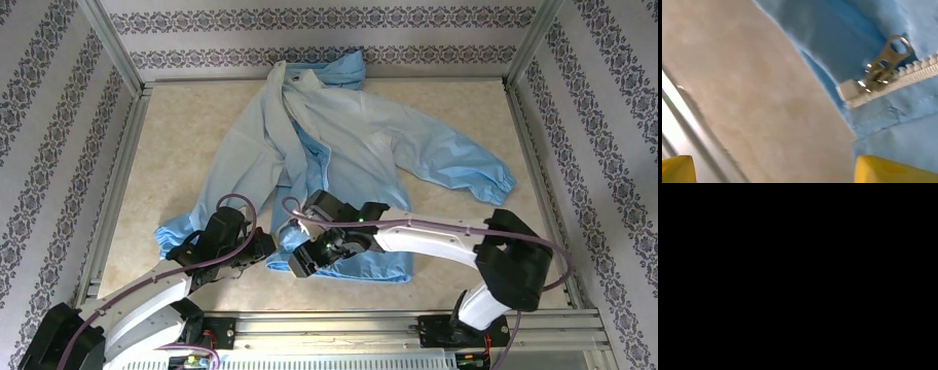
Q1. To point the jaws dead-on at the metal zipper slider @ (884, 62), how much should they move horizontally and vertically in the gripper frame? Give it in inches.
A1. right 1.9 and up 0.7

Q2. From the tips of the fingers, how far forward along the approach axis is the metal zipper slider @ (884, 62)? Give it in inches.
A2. 1.7

